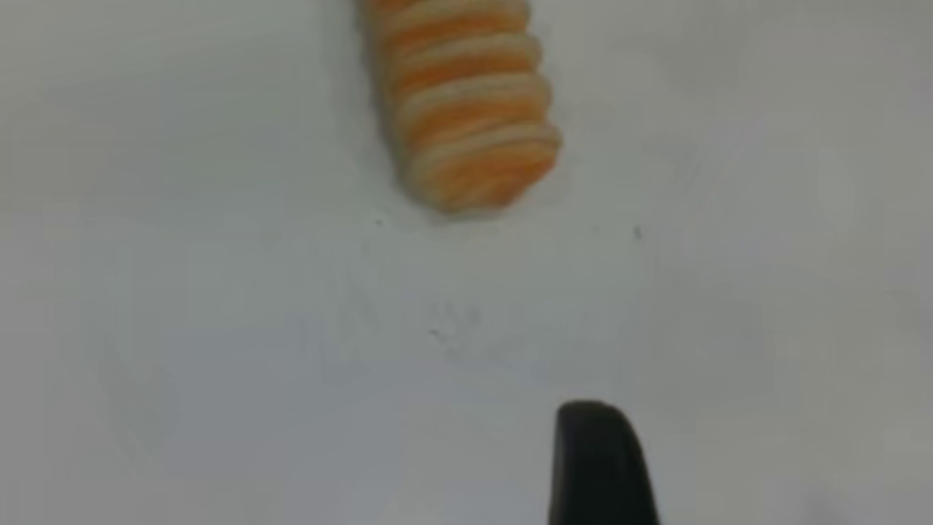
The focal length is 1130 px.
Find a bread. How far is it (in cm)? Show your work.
Position in the image: (466, 95)
Opposite edges: (377, 50), (528, 14)
Size in pixels = √((528 - 377)² + (50 - 14)²) = 155 px
Actual size ≈ 6.1 cm
Distance from the camera = focal length · actual size / size in pixels = 1130 · 6.1 / 155 = 44.5 cm
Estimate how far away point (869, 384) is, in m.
0.446
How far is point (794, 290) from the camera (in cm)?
45.4
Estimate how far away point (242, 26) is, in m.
0.454
